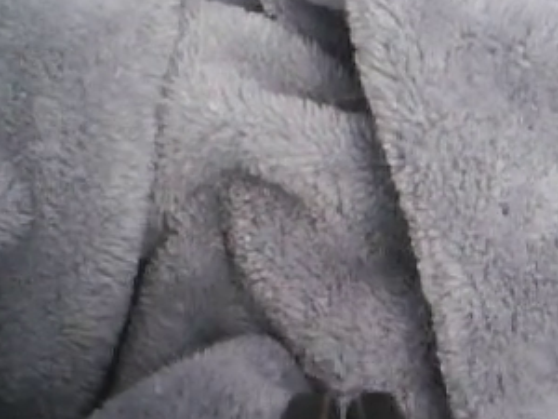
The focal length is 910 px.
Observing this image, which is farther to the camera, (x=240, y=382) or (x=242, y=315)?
(x=242, y=315)

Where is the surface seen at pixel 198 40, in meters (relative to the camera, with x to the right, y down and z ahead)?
(-0.018, -0.039, 0.213)

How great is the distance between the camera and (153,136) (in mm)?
207

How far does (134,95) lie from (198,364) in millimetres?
60

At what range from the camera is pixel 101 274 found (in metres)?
0.20

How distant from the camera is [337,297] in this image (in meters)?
0.20

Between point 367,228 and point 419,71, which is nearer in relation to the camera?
point 419,71

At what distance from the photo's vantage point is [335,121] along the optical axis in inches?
7.74

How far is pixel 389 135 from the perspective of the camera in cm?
17.7

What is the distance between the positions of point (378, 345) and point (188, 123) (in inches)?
2.52

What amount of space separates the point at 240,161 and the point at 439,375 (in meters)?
0.06

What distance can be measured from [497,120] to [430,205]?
21 mm

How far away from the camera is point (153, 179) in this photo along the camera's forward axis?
21.1cm

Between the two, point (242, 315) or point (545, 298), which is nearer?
point (545, 298)

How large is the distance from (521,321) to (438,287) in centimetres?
1.8

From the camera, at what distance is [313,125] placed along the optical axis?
0.642ft

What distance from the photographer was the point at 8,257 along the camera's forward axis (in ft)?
0.65

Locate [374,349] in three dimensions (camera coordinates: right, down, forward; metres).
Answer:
(0.021, 0.030, 0.198)

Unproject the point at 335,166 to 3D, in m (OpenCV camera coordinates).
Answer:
(0.012, -0.009, 0.195)

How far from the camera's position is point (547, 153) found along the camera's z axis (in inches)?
7.03

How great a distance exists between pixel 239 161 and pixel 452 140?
5.2 centimetres
